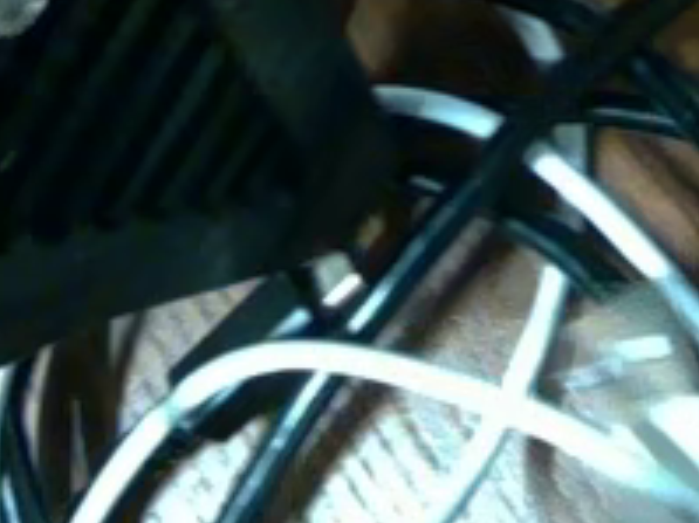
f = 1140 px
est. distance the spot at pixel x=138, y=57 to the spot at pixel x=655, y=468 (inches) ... 2.4
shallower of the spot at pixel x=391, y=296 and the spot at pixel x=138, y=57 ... spot at pixel x=138, y=57
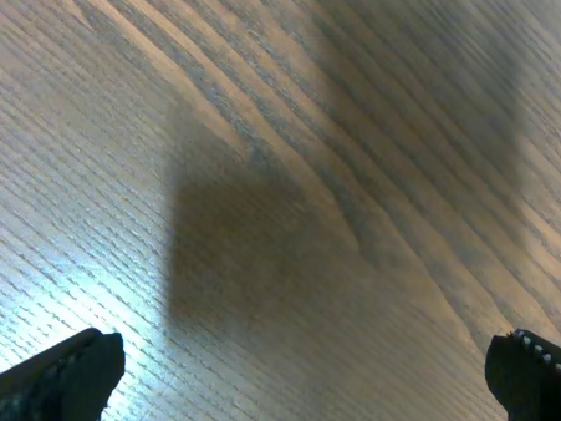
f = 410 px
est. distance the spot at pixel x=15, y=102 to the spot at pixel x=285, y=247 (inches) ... 4.5
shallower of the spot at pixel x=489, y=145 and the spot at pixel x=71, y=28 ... spot at pixel x=71, y=28
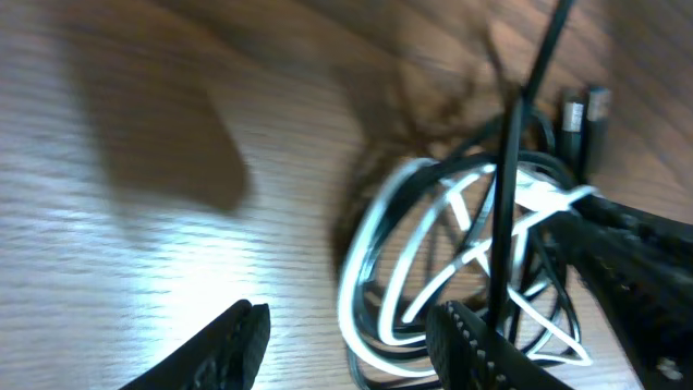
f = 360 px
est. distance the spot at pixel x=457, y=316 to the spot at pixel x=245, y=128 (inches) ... 3.1
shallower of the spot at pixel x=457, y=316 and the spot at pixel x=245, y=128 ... spot at pixel x=457, y=316
